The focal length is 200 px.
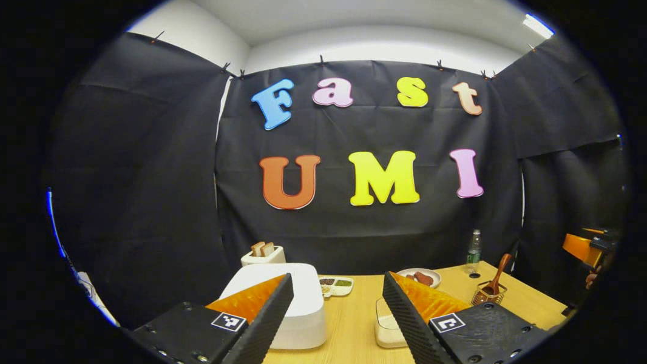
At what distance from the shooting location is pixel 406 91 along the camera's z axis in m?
0.874

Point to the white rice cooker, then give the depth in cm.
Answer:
(306, 314), 26.0 cm

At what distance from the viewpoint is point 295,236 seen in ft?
2.824

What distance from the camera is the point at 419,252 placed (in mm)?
759

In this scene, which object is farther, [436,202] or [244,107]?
[244,107]

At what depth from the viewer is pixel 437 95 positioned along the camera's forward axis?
82.8 centimetres

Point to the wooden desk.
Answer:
(347, 358)

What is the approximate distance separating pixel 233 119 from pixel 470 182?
4.251 ft

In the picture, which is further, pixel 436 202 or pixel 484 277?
pixel 436 202

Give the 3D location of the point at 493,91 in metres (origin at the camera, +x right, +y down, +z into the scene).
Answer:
(0.994, -0.663, 0.698)

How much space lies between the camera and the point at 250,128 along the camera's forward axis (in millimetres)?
967

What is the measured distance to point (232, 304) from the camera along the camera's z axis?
8.1cm

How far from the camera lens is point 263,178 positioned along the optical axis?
926 millimetres

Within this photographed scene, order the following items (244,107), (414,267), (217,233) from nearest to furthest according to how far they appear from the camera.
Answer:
(414,267) < (217,233) < (244,107)

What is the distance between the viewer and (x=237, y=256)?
891mm

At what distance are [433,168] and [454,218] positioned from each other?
295mm

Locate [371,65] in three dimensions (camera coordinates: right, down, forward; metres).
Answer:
(0.249, -0.779, 0.913)

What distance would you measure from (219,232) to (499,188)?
56.84 inches

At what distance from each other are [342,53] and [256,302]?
1.378 m
